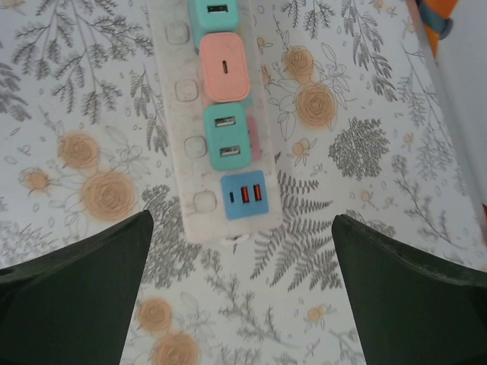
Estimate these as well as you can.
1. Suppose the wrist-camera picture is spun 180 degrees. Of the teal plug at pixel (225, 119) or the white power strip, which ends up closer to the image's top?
The white power strip
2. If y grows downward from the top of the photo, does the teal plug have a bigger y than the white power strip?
No
